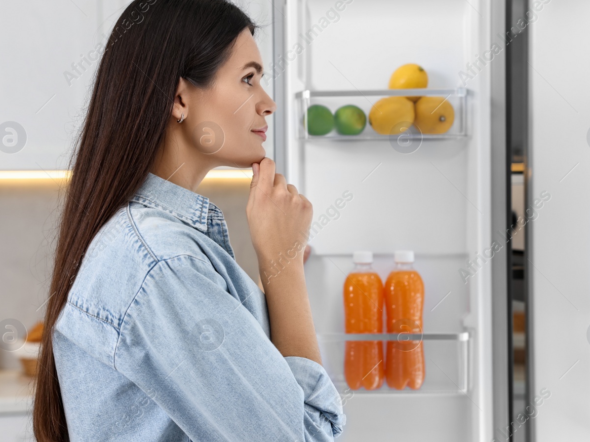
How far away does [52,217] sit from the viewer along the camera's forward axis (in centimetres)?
178

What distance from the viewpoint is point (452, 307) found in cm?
123

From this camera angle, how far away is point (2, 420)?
1360mm

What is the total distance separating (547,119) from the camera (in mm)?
1137

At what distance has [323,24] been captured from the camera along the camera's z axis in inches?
48.8

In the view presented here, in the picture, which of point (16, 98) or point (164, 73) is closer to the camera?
point (164, 73)

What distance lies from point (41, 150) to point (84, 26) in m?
0.31

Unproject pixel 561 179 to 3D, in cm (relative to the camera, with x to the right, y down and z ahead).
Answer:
(51, -8, 113)

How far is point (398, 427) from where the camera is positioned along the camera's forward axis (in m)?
1.24

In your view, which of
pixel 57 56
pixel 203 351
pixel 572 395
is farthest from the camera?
pixel 57 56

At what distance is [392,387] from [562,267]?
409 millimetres

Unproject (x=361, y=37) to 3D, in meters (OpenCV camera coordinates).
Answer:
(0.14, -0.38, 1.24)

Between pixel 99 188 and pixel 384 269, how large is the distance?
0.74m

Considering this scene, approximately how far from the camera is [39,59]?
1419 millimetres

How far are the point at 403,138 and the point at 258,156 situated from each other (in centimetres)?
53

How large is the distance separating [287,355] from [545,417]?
71 cm

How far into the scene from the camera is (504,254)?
1.18m

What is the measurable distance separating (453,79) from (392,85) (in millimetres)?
134

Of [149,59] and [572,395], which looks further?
[572,395]

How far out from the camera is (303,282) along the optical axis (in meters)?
0.69

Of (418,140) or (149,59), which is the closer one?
(149,59)

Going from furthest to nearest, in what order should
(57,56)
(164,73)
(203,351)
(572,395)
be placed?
(57,56)
(572,395)
(164,73)
(203,351)

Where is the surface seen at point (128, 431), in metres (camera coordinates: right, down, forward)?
(-0.16, 0.21, 0.58)
